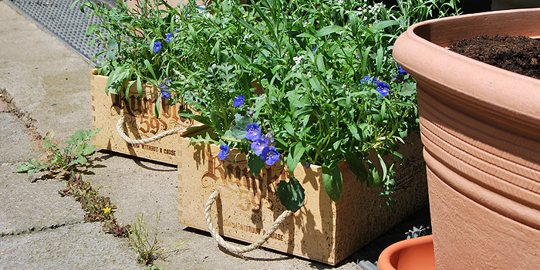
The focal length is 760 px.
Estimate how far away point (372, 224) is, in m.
1.322
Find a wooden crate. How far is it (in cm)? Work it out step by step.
Pixel: (308, 222)
Edge pixels: (178, 194), (423, 206)
Size in the image = sqrt((423 - 178)^2 + (206 - 194)^2) = 245 px
True size ≈ 42.2 cm
Distance = focal length * true size / size in the image = 760 * 42.2 / 245 = 130.9 cm
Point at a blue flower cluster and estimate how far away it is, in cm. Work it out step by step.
Pixel: (257, 145)
Edge pixels: (221, 145), (275, 146)
Size in the image = sqrt((275 - 221)^2 + (146 - 145)^2) = 54 px
True size ≈ 8.2 cm
Distance = focal length * true size / size in the image = 760 * 8.2 / 54 = 115.4 cm
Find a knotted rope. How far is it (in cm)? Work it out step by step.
Pixel: (234, 247)
Edge pixels: (206, 222), (271, 235)
Size in the image = sqrt((271 - 206)^2 + (235 - 222)^2) = 66 px
True size ≈ 11.2 cm
Distance = focal length * true size / size in the image = 760 * 11.2 / 66 = 129.0 cm
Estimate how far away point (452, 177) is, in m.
0.986
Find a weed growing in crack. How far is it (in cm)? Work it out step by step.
Pixel: (75, 181)
Edge pixels: (47, 138), (123, 237)
Size in the image = sqrt((123 - 47)^2 + (237 - 138)^2) = 125 px
True size ≈ 26.1 cm
Distance = focal length * true size / size in the image = 760 * 26.1 / 125 = 158.7 cm
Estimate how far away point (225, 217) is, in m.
1.336
